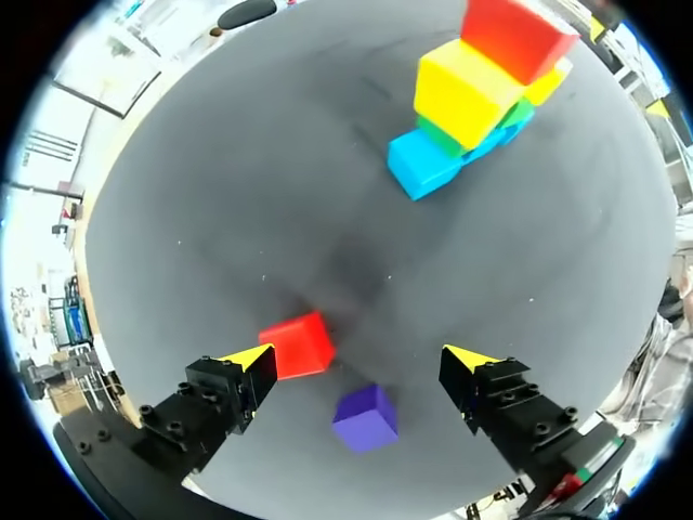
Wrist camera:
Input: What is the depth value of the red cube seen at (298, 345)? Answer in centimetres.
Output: 11.1 cm
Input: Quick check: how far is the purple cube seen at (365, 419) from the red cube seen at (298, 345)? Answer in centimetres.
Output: 5.8 cm
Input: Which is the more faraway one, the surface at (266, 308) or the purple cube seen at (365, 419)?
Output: the surface at (266, 308)
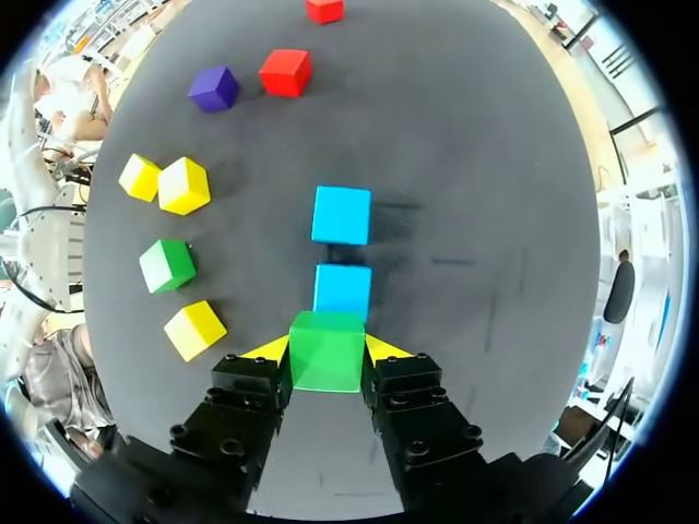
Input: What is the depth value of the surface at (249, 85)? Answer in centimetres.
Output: 15.7 cm
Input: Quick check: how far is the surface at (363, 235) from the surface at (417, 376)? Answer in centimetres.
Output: 7.7 cm
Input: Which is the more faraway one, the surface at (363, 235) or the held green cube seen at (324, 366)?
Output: the surface at (363, 235)
